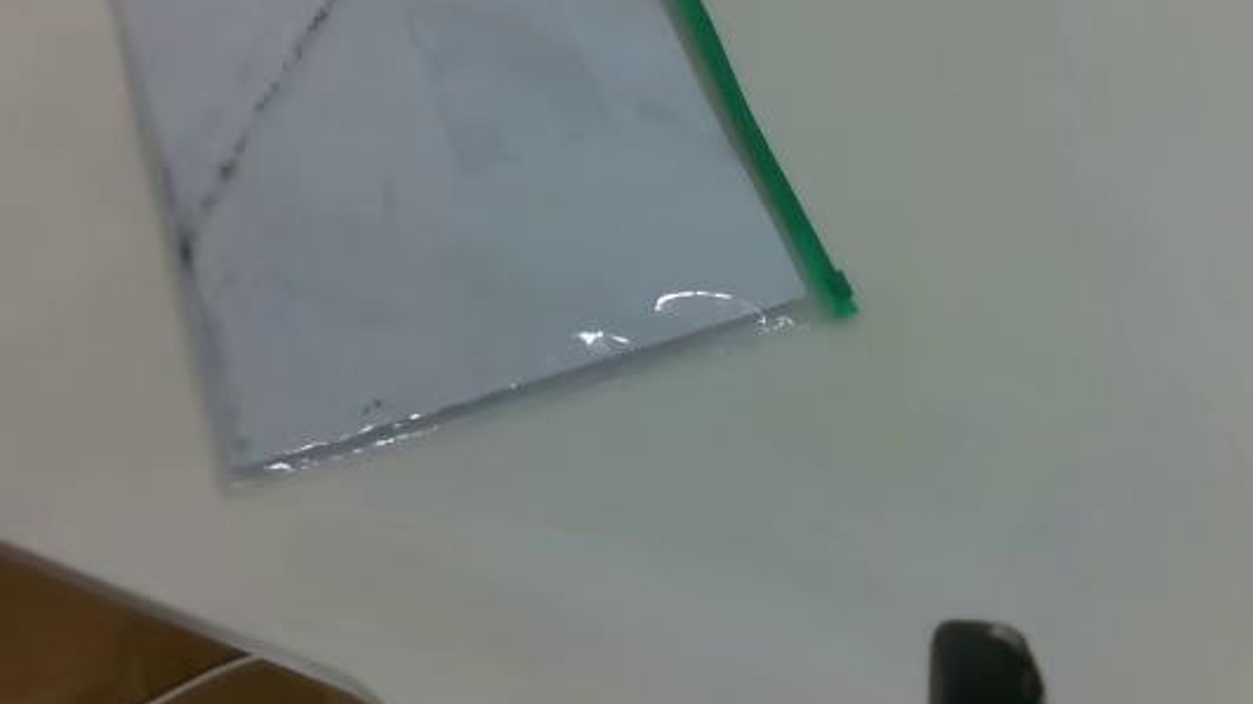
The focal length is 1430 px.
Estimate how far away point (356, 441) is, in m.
0.508
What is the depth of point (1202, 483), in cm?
52.5
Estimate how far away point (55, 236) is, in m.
0.544
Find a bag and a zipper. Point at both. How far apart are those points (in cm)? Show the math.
Bag: pixel (451, 154), depth ≈ 57.8 cm
Zipper: pixel (714, 60), depth ≈ 61.5 cm
Gap across the image ≈ 11.5 cm
Depth gap = 61.5 - 57.8 = 3.7 cm
Total distance = sqrt(gap across the image^2 + depth gap^2) = sqrt(11.5^2 + 3.7^2) = 12.1 cm
